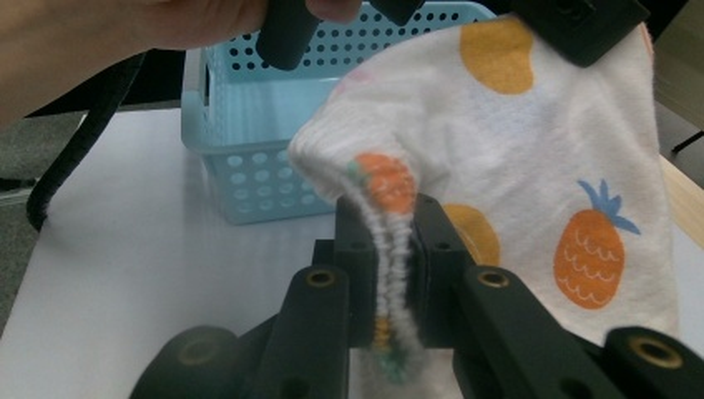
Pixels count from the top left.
**Question:** Tell me if the surface at [122, 168] is nearer to the camera than 10 cm.
**Answer:** no

**Question:** Tell me if the surface at [586, 143] is nearer to the camera than 20 cm.
**Answer:** yes

**Question:** Tell me if the surface at [683, 233] is nearer to the camera than 45 cm.
**Answer:** yes

**Question:** Tell me if the surface at [60, 243] is nearer to the camera than 13 cm.
**Answer:** no

**Question:** Tell me if the surface at [681, 85] is nearer to the camera than 90 cm.
**Answer:** no

**Question:** Tell me if the surface at [221, 293] is nearer to the camera than 10 cm.
**Answer:** no

**Question:** For the log: distance between the surface at [586, 143] and the surface at [221, 293]? Answer in cm. Reply in plain English.
**Answer:** My estimate is 21.9 cm.

